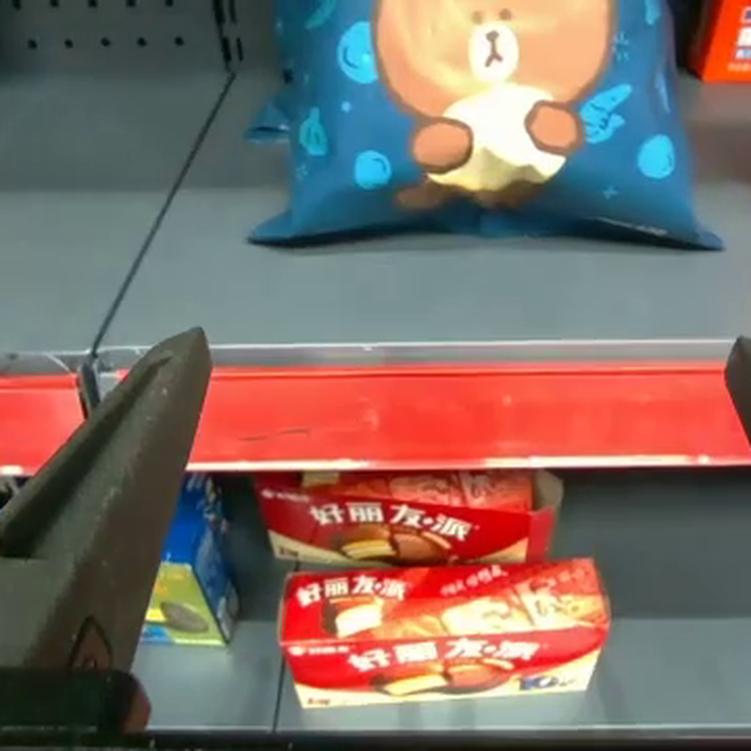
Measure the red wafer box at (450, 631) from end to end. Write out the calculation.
Actual size ≈ 23.3 cm
Endpoints: (280, 642), (609, 622)
Apparent size = √((609 - 280)² + (642 - 622)²) = 330 px
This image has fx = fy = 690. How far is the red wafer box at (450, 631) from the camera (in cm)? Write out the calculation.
Depth = focal length · actual size / apparent size = 690 · 23.3 / 330 = 48.7 cm
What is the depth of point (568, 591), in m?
0.495
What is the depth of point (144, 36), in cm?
45.7
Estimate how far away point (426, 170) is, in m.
0.256
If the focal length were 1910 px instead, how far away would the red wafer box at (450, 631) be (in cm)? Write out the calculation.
Depth = focal length · actual size / apparent size = 1910 · 23.3 / 330 = 134.9 cm
